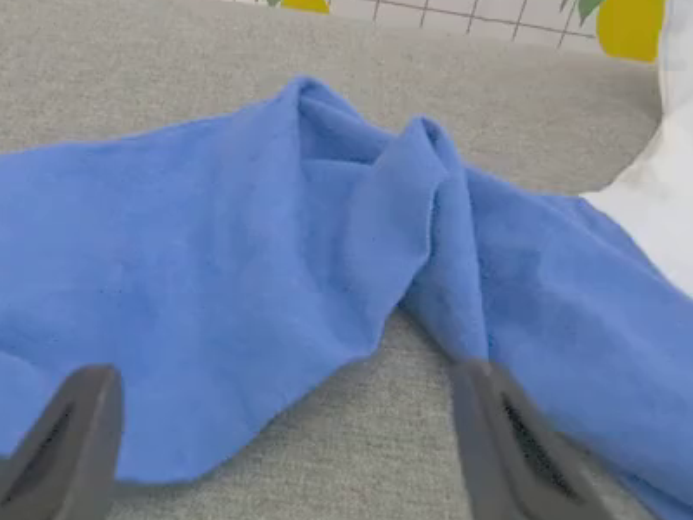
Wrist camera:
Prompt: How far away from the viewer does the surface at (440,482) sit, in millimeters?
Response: 198 mm

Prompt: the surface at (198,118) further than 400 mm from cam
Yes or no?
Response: no

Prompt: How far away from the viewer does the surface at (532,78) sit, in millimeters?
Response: 375 mm

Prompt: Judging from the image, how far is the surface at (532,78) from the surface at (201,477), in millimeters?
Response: 250 mm

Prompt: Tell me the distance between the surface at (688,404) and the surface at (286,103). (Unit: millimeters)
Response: 140 mm

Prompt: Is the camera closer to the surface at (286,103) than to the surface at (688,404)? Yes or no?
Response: no

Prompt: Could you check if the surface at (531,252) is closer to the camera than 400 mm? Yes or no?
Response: yes

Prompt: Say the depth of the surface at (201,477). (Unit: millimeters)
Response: 187 mm

